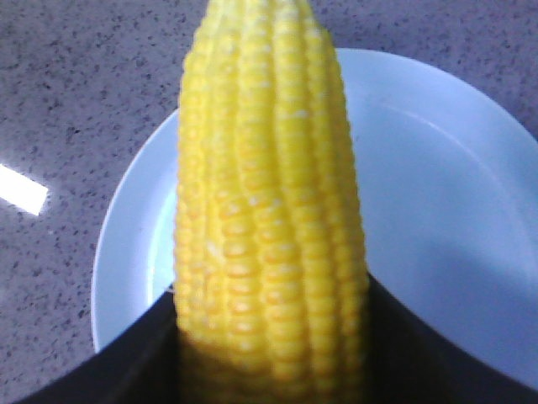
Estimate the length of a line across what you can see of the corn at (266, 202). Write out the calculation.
Real size ≈ 4.0 cm
Edges: (178, 202), (358, 202)
Size in pixels = 358 - 178 = 180 px
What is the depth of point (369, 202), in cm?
17.3
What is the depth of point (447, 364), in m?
0.07
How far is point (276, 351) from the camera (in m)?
0.08
